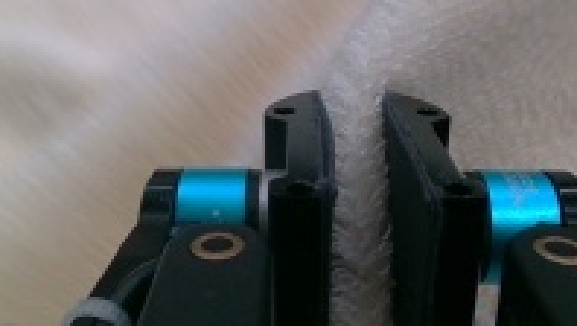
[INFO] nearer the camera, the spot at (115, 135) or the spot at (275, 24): the spot at (115, 135)
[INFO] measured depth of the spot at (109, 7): 9.6 inches
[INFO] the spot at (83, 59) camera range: 8.9 inches
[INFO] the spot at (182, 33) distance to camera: 9.3 inches
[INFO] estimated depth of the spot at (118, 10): 9.5 inches
